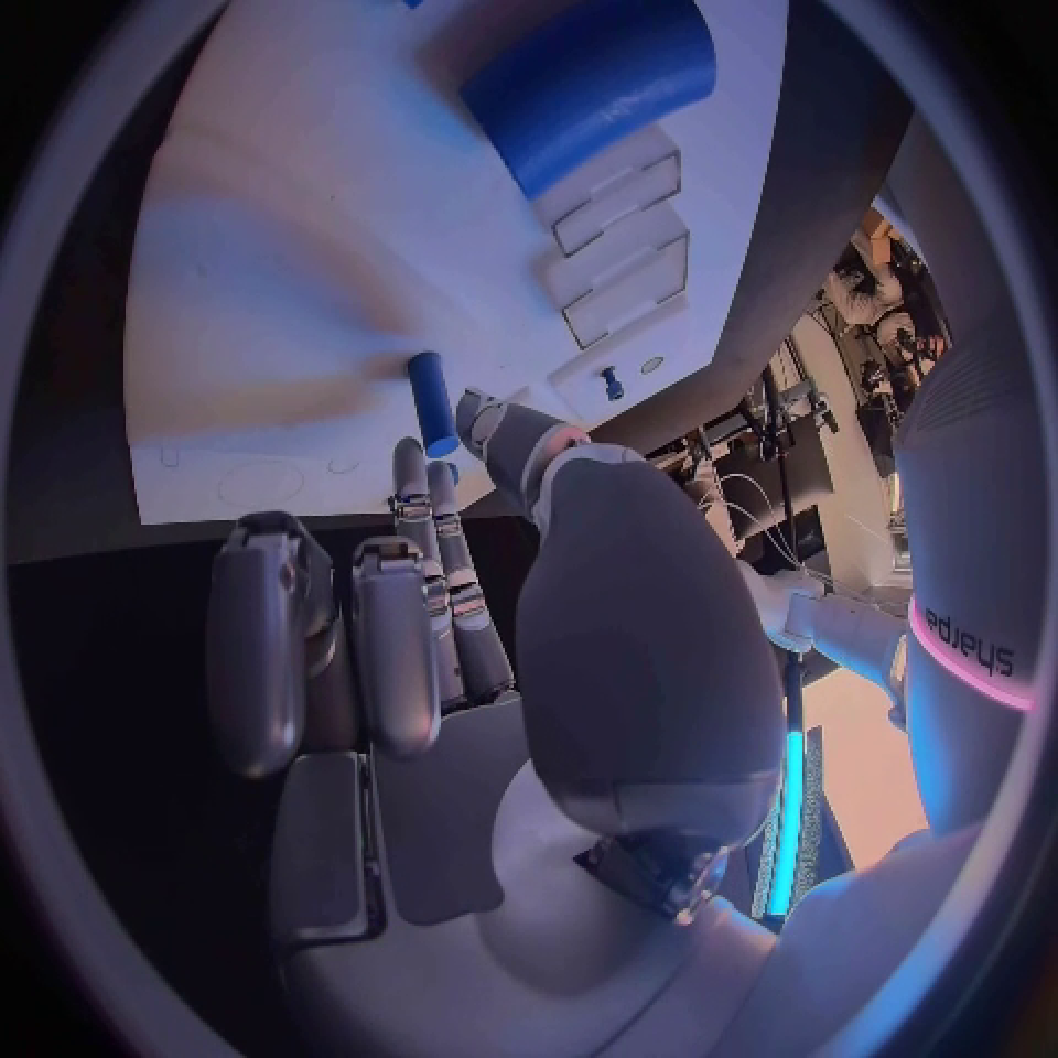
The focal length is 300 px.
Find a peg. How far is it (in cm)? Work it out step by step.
Pixel: (430, 406)
Opposite edges: (420, 353), (445, 456)
Apparent span = √((445 − 420)² + (456 − 353)²) = 106 px
True span ≈ 4.3 cm
Distance from the camera = focal length × true span / apparent span = 300 × 4.3 / 106 = 12.2 cm
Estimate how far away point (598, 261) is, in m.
0.10
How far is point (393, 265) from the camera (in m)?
0.09
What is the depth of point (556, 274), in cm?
11.7
